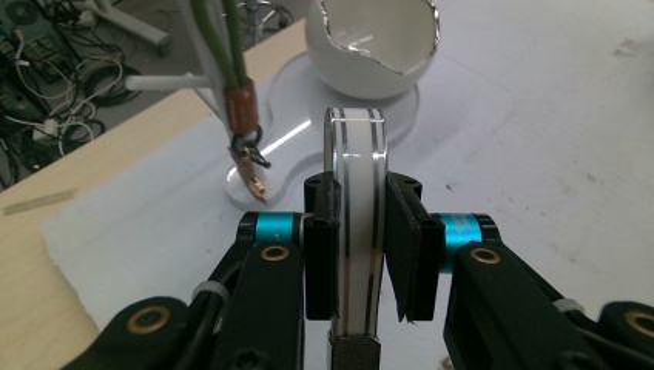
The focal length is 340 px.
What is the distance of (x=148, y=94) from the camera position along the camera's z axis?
1308 millimetres

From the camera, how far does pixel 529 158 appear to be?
0.34 metres

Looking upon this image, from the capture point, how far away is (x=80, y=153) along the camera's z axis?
37.4 cm

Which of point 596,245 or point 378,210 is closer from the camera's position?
point 378,210

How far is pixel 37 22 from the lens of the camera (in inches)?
46.84

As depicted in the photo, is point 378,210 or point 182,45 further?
point 182,45

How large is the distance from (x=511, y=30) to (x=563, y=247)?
1.051 feet

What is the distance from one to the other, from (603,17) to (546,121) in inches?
9.74

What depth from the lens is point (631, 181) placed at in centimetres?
33.1

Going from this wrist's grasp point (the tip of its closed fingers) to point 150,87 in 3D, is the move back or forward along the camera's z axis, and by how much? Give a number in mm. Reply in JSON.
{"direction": "forward", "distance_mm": 61}

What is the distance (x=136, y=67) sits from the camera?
139.3 centimetres

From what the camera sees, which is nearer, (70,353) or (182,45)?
(70,353)

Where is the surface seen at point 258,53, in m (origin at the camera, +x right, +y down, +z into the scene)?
(-0.095, -0.182, 0.461)

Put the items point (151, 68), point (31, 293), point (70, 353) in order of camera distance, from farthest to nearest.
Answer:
point (151, 68), point (31, 293), point (70, 353)

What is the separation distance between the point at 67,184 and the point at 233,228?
0.660ft

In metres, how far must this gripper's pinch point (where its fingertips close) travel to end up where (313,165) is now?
0.23

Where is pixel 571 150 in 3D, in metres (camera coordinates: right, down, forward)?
(0.258, -0.037, 0.350)

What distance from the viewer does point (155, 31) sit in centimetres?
141.5

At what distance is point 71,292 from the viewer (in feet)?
0.96

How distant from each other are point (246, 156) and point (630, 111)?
43.1 centimetres

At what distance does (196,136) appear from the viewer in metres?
0.36

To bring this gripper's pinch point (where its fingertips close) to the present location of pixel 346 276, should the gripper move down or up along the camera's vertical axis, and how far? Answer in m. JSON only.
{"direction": "down", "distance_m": 0.018}

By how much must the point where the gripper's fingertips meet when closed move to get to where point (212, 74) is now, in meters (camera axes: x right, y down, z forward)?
(-0.078, -0.073, 0.085)

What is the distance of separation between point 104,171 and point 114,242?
105 mm

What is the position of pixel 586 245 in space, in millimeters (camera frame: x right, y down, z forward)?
(231, 54, 295)

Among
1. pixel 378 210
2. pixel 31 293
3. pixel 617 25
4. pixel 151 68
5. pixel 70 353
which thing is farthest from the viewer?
pixel 151 68

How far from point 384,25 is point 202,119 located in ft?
0.75
